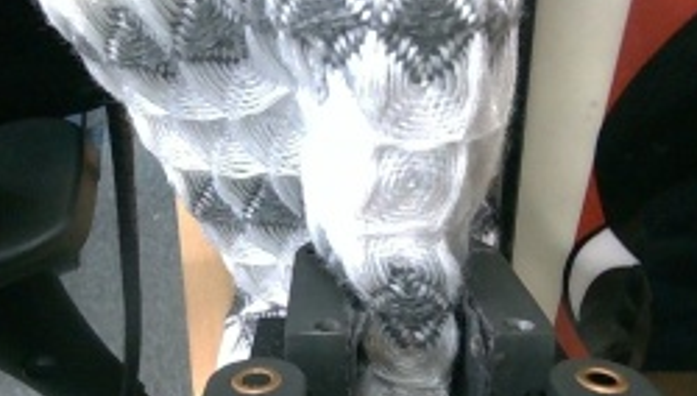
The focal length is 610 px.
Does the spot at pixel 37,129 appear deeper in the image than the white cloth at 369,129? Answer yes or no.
Yes
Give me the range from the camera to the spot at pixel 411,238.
7.9 cm
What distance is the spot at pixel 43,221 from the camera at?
26.8 cm
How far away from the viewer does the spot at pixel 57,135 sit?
30.0 cm
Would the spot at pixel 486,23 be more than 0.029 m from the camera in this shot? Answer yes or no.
Yes
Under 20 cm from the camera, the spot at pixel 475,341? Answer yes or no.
Yes
